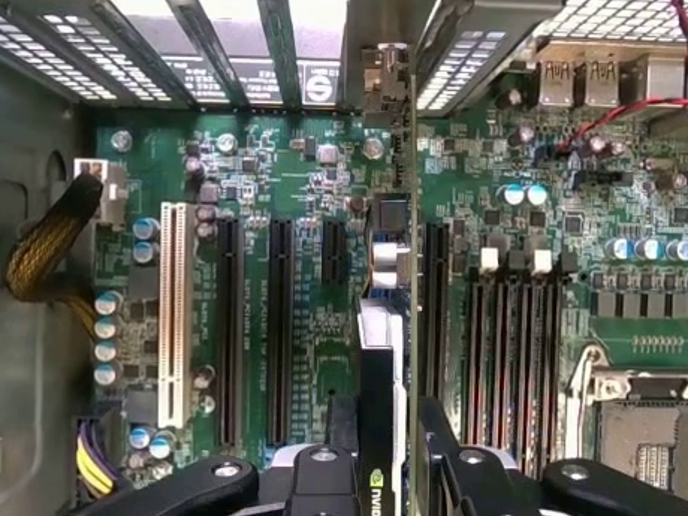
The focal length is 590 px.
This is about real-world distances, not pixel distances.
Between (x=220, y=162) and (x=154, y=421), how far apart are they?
10.5 centimetres

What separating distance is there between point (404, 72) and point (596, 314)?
0.452ft

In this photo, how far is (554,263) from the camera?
0.755 ft

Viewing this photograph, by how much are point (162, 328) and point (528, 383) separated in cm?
14.7

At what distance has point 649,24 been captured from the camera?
0.190 meters

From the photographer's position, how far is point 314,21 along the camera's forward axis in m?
0.147

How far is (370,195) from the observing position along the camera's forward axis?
238mm

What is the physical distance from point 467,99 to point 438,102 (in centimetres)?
1.0

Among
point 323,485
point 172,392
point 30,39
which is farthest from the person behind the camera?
point 172,392

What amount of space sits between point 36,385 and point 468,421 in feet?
0.537

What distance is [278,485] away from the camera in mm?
109

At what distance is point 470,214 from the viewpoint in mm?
240

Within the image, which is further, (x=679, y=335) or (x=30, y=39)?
(x=679, y=335)

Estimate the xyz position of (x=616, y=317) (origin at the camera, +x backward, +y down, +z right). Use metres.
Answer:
(-0.242, 0.025, 0.112)

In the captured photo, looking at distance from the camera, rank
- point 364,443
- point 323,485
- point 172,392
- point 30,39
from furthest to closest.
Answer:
point 172,392 > point 30,39 > point 364,443 > point 323,485

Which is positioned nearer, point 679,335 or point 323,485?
point 323,485

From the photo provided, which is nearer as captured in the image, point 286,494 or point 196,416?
point 286,494

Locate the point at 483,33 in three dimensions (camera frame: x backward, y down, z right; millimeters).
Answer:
(-144, -55, 34)

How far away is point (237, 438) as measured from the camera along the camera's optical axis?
0.766 feet

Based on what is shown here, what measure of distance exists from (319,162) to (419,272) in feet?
0.197

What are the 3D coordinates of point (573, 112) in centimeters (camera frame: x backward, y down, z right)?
(-23.9, -5.9, 9.3)

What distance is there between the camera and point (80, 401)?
23.6 cm

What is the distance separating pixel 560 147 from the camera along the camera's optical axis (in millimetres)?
220
